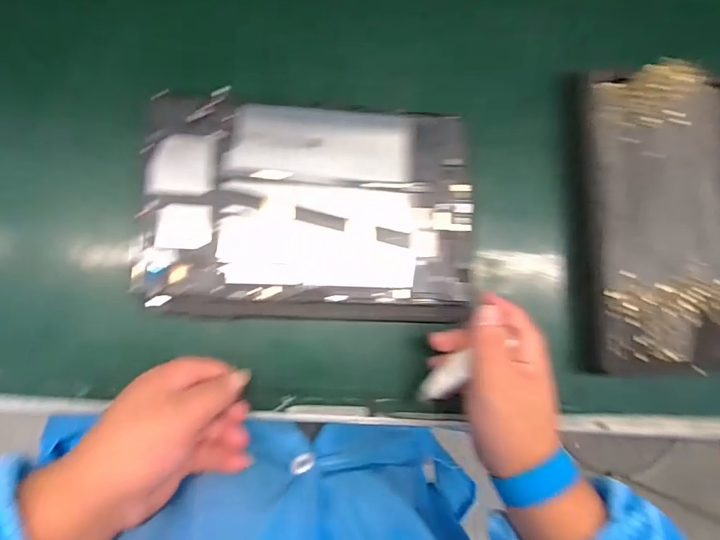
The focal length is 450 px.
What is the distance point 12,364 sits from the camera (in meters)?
0.297

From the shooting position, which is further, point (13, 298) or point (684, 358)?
point (684, 358)

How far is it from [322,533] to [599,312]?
26.5cm

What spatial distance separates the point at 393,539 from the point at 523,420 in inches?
4.33

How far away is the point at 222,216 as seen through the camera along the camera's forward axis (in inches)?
12.70

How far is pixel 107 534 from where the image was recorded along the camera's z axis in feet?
0.759

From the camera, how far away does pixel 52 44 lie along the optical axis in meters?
0.323

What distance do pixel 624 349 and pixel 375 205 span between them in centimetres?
22.6

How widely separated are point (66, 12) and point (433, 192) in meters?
0.315

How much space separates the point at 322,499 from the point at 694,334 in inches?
12.50

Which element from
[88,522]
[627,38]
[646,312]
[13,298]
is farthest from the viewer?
[627,38]

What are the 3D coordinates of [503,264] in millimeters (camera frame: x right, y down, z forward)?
(114, -5, 371)

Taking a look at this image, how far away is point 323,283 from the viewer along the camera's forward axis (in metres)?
0.332

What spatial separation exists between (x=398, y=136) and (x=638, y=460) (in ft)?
3.912

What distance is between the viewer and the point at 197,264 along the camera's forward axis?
31.6cm

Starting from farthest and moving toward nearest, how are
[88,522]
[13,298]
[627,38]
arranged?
[627,38], [13,298], [88,522]

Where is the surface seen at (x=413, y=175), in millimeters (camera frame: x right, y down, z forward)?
(40, -73, 351)

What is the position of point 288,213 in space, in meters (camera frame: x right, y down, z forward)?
(-0.054, -0.042, 0.329)

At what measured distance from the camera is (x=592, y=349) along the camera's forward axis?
1.225 ft

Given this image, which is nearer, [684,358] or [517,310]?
[517,310]

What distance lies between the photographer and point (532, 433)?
28.5 centimetres

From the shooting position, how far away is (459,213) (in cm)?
35.1
